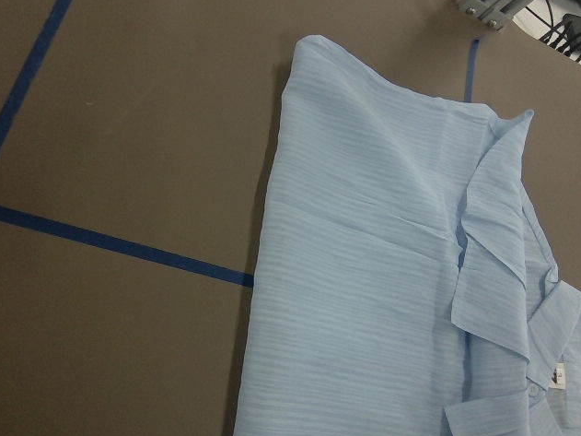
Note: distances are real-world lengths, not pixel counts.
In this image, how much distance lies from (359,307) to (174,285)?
0.154 meters

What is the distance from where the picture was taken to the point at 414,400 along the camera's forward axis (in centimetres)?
36.1

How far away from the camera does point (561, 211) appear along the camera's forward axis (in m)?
0.491

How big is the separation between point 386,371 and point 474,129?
273 millimetres

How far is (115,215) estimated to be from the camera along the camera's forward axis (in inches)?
12.18

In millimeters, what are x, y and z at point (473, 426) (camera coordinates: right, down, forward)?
(161, 183, 373)

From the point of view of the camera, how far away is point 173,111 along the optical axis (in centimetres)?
34.6

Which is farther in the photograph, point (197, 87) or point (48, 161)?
point (197, 87)

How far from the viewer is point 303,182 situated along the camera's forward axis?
0.370 metres

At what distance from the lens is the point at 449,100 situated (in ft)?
1.524

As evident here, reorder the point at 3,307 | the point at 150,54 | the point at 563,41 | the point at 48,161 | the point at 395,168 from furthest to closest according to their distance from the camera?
1. the point at 563,41
2. the point at 395,168
3. the point at 150,54
4. the point at 48,161
5. the point at 3,307

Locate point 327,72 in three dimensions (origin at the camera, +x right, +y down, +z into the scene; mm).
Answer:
(33, -132, 391)

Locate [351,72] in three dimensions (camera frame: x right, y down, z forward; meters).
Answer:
(0.058, -0.139, 0.410)

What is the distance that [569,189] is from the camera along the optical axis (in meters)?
0.505

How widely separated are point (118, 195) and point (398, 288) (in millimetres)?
246

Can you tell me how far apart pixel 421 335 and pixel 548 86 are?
373mm

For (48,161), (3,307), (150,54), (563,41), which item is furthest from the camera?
(563,41)

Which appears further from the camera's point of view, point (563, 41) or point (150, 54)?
point (563, 41)

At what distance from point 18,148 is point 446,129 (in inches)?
15.22

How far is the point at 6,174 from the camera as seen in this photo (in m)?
0.290

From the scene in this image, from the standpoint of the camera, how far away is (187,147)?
34.2cm

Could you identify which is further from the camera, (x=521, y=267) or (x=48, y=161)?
(x=521, y=267)

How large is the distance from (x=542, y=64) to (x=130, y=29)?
490mm
